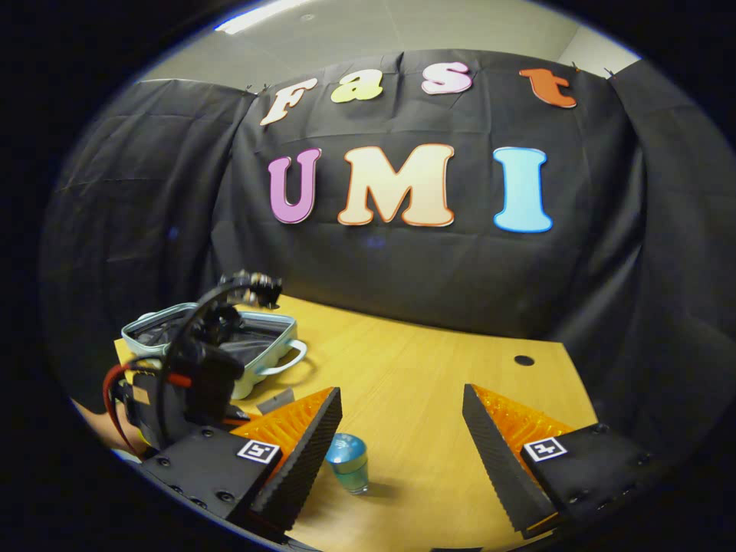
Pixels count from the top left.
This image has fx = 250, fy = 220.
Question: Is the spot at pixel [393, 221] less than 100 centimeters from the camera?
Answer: yes

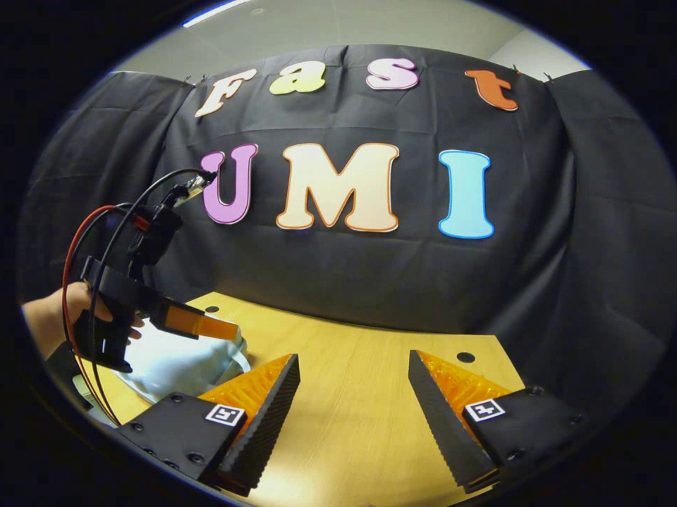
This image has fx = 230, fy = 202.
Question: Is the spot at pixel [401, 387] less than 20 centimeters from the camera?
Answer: no

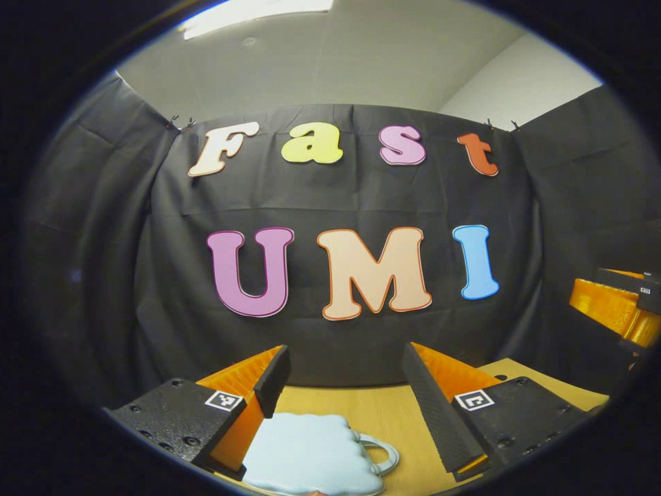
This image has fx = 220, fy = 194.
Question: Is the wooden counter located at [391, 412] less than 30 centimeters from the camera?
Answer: no

